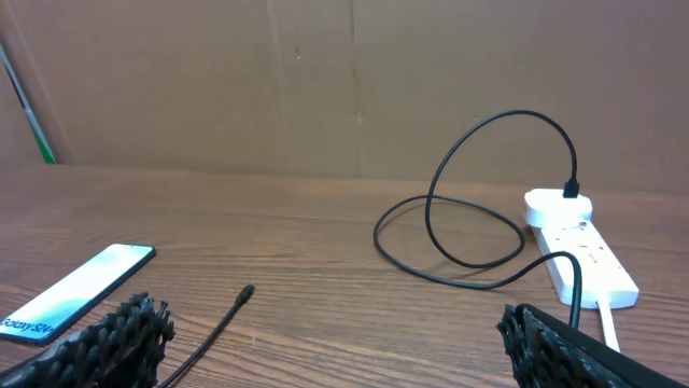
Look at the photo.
Is the phone left or right of the gripper, and by how much, in mm? No need to be exact.
Left: 310 mm.
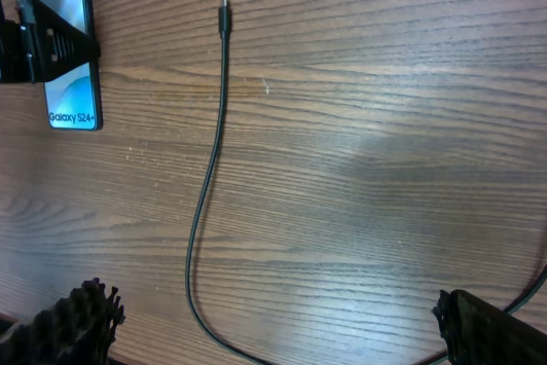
Is the phone left or right of the gripper, and by how much, in mm? No need to be exact.
Left: 229 mm.
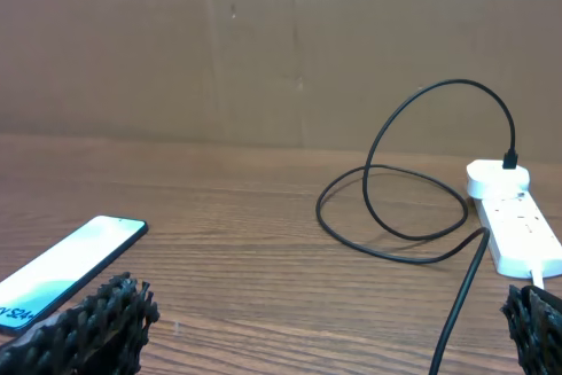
Is the phone left or right of the gripper, and by how much, in mm? No need to be exact.
Left: 279 mm.
